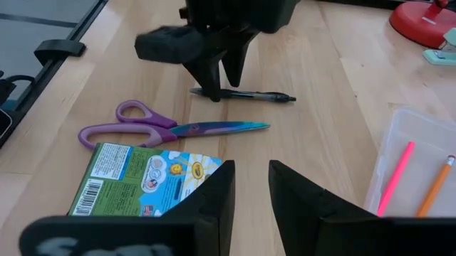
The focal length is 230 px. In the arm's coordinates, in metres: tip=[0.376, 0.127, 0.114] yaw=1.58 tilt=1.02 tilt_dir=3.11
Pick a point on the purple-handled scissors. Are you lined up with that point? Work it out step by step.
Purple-handled scissors: at (154, 128)
Going straight down, the gripper lands at: (230, 234)
Gap right in the image ~ -0.085 m
Gap up in the image ~ 0.104 m
Image right, in the arm's axes = (cos(yaw), sin(yaw)) = (cos(1.58), sin(1.58)) = (-0.009, 1.000)
Image up, in the arm's axes = (-sin(yaw), cos(yaw)) = (-1.000, -0.009)
Move = gap right * image right + gap up * image up = -0.085 * (-0.009, 1.000) + 0.104 * (-1.000, -0.009) = (-0.103, -0.086) m
New position = tip + move = (0.376, 0.127) + (-0.103, -0.086) = (0.273, 0.041) m
Distance to move = sqrt((-0.103)**2 + (-0.086)**2) = 0.134 m
Lined up (within 0.02 m)? 0.134 >= 0.02, so no
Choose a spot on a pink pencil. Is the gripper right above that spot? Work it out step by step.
Pink pencil: at (395, 177)
Going straight down, the gripper lands at: (230, 234)
Gap right in the image ~ 0.187 m
Gap up in the image ~ 0.063 m
Image right, in the arm's axes = (cos(yaw), sin(yaw)) = (cos(1.58), sin(1.58)) = (-0.009, 1.000)
Image up, in the arm's axes = (-sin(yaw), cos(yaw)) = (-1.000, -0.009)
Move = gap right * image right + gap up * image up = 0.187 * (-0.009, 1.000) + 0.063 * (-1.000, -0.009) = (-0.065, 0.186) m
New position = tip + move = (0.376, 0.127) + (-0.065, 0.186) = (0.311, 0.313) m
Distance to move = sqrt((-0.065)**2 + 0.186**2) = 0.197 m
Lined up (within 0.02 m)? 0.197 >= 0.02, so no
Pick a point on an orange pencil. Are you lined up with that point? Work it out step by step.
Orange pencil: at (434, 186)
Going straight down, the gripper lands at: (230, 234)
Gap right in the image ~ 0.231 m
Gap up in the image ~ 0.055 m
Image right, in the arm's axes = (cos(yaw), sin(yaw)) = (cos(1.58), sin(1.58)) = (-0.009, 1.000)
Image up, in the arm's axes = (-sin(yaw), cos(yaw)) = (-1.000, -0.009)
Move = gap right * image right + gap up * image up = 0.231 * (-0.009, 1.000) + 0.055 * (-1.000, -0.009) = (-0.057, 0.231) m
New position = tip + move = (0.376, 0.127) + (-0.057, 0.231) = (0.319, 0.358) m
Distance to move = sqrt((-0.057)**2 + 0.231**2) = 0.238 m
Lined up (within 0.02 m)? 0.238 >= 0.02, so no
